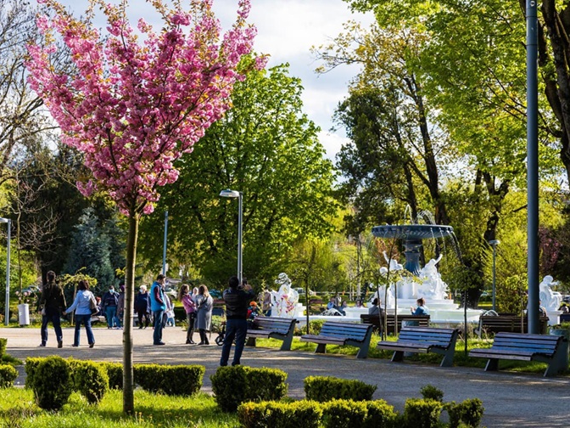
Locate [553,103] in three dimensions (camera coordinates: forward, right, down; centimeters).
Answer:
(2294, 634, -262)

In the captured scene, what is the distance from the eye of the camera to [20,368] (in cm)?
1726

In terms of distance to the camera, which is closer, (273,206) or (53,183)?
(273,206)

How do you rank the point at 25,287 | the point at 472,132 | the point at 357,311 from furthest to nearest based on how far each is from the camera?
1. the point at 25,287
2. the point at 357,311
3. the point at 472,132

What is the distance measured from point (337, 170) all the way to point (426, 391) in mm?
40348

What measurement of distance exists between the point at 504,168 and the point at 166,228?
62.3 feet

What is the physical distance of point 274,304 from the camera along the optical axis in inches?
1494

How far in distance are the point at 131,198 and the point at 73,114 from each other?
116 cm

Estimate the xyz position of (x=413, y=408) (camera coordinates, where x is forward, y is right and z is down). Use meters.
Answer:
(9.39, 1.25, 1.89)

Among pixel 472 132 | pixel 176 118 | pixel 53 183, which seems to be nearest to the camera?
pixel 176 118

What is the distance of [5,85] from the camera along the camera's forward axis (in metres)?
40.8

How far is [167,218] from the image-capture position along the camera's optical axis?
45.3 meters

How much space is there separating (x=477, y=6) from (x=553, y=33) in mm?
3664

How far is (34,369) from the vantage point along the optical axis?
38.6ft

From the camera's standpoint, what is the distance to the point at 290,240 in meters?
47.1

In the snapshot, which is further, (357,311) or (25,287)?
(25,287)

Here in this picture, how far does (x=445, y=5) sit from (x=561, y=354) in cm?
1124

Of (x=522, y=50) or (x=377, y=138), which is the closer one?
(x=522, y=50)

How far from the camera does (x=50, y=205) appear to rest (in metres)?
58.7

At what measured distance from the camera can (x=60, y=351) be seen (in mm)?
21551

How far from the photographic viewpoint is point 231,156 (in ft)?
148

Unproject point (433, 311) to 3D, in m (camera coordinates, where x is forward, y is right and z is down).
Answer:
(36.12, 5.56, 3.63)

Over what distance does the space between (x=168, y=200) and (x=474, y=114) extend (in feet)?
70.1
